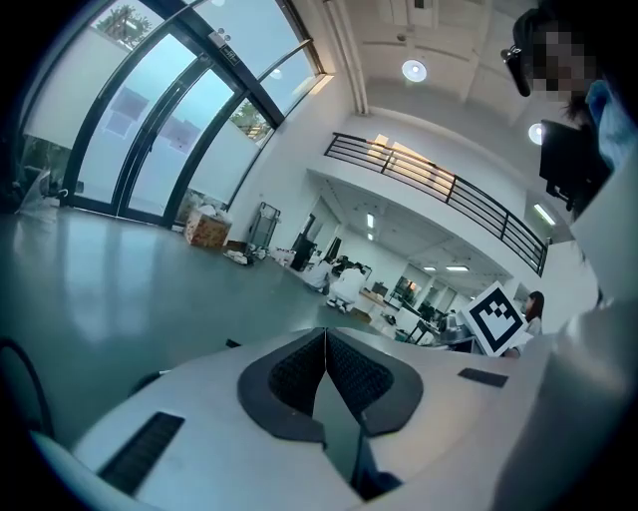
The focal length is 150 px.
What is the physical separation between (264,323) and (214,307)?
48.5cm

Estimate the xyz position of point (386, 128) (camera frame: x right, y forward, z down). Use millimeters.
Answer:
(1654, 2998, -3213)

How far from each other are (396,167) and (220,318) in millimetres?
3945

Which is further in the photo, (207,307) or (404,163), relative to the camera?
(404,163)

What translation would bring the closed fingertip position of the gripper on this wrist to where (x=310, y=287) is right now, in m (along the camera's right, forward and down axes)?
(-0.234, 2.914, 0.649)

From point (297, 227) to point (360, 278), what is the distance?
104.87 inches

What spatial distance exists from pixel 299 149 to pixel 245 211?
1761mm

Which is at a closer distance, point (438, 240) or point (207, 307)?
point (207, 307)

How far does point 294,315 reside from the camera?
68.69 inches

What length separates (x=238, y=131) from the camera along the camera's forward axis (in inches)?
74.44

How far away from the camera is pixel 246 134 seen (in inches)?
80.22

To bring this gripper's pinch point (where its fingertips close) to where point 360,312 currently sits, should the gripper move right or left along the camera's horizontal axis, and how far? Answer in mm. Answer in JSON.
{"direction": "right", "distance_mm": 842}

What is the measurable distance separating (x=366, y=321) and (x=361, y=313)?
0.316m

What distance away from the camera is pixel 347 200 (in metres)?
4.881

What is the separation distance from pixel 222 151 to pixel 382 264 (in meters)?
6.875

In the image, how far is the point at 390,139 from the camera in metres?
2.959

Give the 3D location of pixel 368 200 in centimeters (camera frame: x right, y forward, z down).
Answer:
(130.7, 396.6, -150.1)

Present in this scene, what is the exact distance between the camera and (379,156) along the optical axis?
2999 mm

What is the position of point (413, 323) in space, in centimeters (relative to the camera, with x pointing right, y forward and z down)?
(315.0, 442.3, 241.5)

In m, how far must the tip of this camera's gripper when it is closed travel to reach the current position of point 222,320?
1.347

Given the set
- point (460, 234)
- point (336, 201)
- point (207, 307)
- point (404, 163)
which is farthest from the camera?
point (336, 201)

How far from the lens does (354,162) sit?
10.490ft

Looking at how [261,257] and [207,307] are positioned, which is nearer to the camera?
[207,307]

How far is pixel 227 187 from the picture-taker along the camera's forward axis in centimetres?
233.7

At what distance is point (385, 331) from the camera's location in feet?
11.168

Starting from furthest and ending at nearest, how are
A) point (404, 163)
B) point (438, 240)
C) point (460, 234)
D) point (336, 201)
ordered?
point (336, 201) > point (438, 240) > point (404, 163) > point (460, 234)

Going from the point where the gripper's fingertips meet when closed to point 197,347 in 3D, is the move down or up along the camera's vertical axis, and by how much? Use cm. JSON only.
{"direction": "down", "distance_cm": 54.9}
